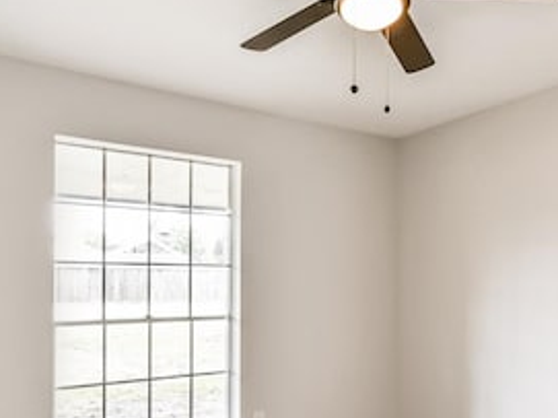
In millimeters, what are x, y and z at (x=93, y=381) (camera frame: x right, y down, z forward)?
(-1087, 1050, 3160)

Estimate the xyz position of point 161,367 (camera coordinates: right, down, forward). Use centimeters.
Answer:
(-74, 104, 338)

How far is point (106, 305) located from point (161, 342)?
1.40 feet

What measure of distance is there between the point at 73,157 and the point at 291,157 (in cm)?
144

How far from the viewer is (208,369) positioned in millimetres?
3528

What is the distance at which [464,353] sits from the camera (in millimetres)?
3553

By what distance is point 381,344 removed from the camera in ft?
13.4

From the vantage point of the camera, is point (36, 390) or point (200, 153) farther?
point (200, 153)

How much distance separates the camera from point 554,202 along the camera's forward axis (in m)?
3.05

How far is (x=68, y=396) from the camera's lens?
310 centimetres

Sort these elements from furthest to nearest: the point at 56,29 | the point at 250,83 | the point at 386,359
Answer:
the point at 386,359 → the point at 250,83 → the point at 56,29

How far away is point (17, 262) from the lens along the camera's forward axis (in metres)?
2.97

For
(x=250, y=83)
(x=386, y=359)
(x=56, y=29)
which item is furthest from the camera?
(x=386, y=359)

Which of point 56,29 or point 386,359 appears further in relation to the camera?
point 386,359

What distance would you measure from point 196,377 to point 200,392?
0.11 metres

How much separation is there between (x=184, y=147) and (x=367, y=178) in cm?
150

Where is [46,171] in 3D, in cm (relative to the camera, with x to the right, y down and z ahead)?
(-127, -18, 310)

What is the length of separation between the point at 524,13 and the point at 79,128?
96.3 inches

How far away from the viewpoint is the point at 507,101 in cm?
343

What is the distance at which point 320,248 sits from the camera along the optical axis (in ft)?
12.9

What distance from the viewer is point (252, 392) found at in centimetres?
353

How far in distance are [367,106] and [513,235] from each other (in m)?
1.32

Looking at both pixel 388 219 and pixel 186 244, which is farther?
pixel 388 219
